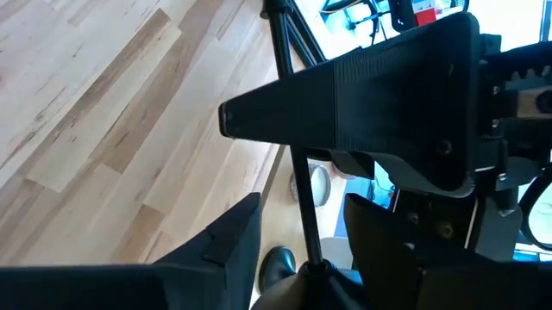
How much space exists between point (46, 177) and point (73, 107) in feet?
0.28

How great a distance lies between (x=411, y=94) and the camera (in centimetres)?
10.2

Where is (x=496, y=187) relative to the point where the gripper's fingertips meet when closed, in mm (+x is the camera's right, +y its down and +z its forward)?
(86, -5, 16)

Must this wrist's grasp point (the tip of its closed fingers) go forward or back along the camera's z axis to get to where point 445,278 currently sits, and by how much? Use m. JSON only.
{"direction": "back", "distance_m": 0.057}

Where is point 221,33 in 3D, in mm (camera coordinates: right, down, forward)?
(-108, -221, 498)

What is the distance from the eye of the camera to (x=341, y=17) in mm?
3008

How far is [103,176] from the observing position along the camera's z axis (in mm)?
341

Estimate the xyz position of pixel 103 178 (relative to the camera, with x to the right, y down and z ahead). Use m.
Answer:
(-0.219, 0.027, 0.342)

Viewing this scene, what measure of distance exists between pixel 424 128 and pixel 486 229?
0.227 ft

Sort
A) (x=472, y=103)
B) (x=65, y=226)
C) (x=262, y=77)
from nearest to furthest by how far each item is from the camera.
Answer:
(x=472, y=103)
(x=65, y=226)
(x=262, y=77)

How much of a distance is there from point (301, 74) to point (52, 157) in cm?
33.3

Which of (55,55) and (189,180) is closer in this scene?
(55,55)

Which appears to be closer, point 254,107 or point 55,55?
point 254,107

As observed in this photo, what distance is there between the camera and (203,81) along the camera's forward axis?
464mm

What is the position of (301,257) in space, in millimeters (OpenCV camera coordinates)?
(29, 149, 412)

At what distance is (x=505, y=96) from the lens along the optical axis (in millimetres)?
91

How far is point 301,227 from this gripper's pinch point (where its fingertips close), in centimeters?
31.8

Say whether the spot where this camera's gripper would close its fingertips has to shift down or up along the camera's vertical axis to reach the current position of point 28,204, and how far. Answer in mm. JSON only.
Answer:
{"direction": "down", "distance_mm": 31}

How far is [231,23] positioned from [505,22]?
3.85 metres

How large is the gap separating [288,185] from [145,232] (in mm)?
207

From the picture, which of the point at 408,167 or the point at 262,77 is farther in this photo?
the point at 262,77

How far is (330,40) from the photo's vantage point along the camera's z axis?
0.82m

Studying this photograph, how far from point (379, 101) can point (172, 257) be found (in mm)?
82

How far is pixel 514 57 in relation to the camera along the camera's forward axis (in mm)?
93

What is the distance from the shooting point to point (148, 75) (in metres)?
0.39

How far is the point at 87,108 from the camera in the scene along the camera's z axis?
0.33 metres

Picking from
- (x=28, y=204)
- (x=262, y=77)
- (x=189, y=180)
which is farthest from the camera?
(x=262, y=77)
